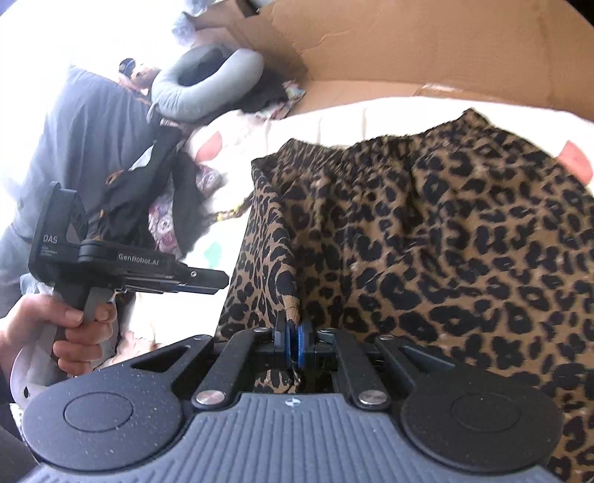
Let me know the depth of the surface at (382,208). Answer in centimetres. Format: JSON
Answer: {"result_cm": 26.0}
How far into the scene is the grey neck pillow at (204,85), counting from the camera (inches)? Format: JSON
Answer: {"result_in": 19.2}
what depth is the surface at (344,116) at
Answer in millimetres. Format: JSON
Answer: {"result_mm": 373}
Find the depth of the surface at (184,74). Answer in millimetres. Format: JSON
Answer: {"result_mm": 537}
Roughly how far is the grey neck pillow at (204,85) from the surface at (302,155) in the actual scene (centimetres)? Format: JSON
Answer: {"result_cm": 31.9}
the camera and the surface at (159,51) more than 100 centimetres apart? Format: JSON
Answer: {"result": false}
